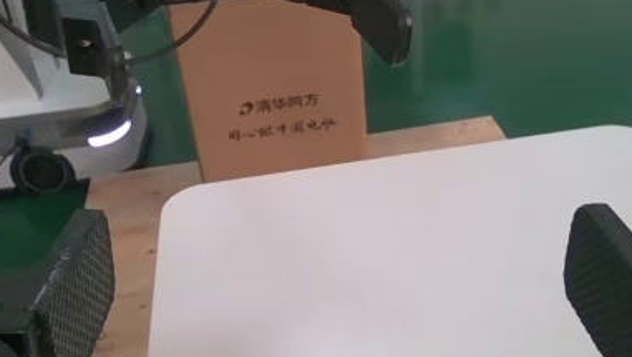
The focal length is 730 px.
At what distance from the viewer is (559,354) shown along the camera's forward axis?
1.950 feet

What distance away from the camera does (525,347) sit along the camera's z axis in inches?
23.78

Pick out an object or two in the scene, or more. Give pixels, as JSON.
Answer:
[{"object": "tall cardboard carton", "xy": [272, 88]}]

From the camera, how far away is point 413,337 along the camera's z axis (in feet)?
2.038

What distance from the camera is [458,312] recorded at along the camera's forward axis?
64.2 centimetres

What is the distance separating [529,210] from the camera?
75.7 centimetres

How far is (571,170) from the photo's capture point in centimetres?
81.4

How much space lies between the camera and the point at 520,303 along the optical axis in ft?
2.125
